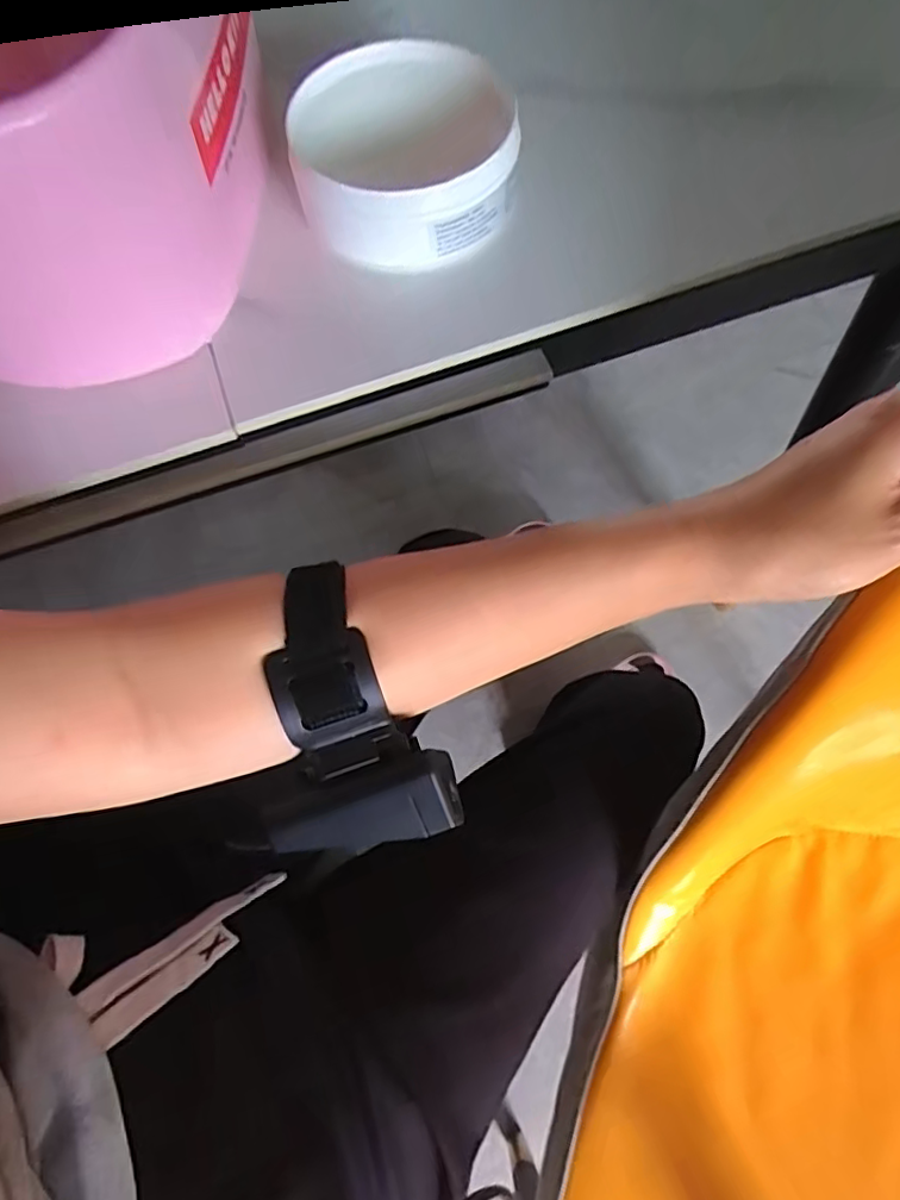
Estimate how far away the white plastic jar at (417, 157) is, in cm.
30.7
